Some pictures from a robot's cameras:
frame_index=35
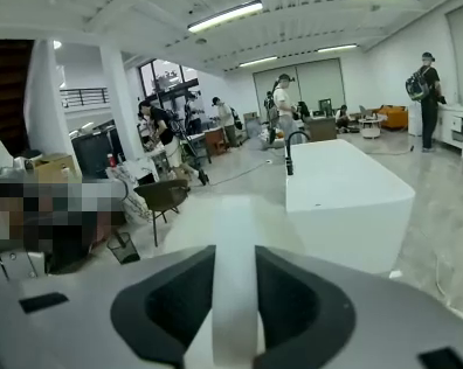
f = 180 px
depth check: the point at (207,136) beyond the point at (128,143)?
yep

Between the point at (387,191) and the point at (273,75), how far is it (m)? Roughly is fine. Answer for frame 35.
6.2 meters

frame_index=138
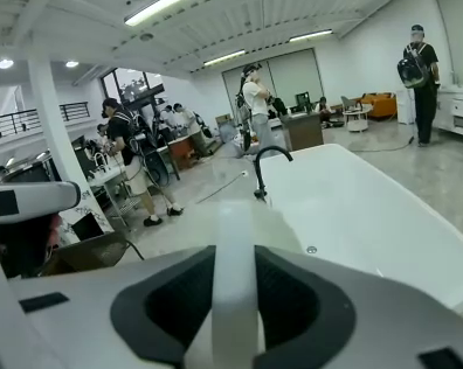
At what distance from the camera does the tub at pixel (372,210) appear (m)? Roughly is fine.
0.9 meters

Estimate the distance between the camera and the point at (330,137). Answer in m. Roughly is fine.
3.4 meters

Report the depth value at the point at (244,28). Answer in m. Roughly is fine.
3.1 meters

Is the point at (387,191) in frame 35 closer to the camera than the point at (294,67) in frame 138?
yep

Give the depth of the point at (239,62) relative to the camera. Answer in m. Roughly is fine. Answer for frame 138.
4.9 meters

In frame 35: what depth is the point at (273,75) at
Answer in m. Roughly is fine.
5.5 meters

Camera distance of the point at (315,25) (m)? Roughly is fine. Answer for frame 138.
3.1 meters

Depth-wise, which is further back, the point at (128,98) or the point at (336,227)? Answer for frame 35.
the point at (128,98)

